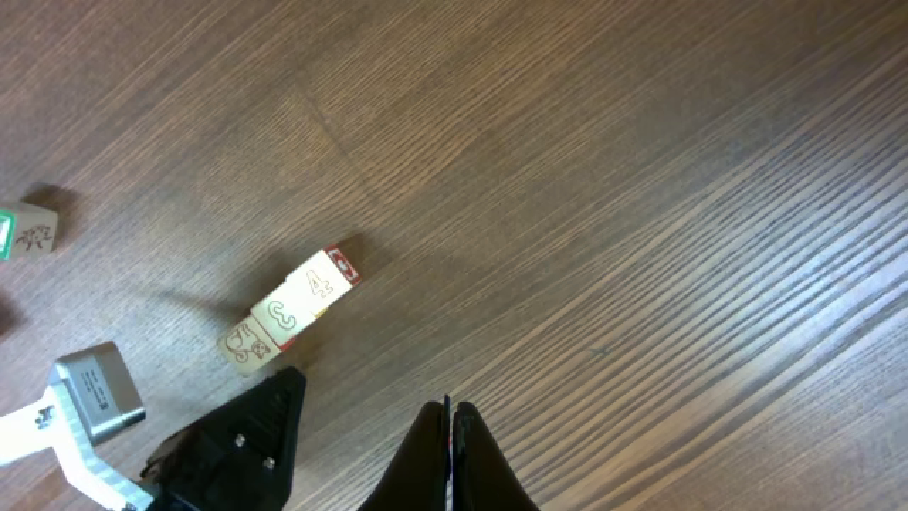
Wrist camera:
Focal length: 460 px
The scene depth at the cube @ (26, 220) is 0.28 metres.
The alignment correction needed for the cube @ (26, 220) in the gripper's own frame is 0.27 metres to the left and 0.03 metres down.
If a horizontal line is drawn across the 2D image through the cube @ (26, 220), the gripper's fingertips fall below it.
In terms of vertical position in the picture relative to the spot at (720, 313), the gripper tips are further down.
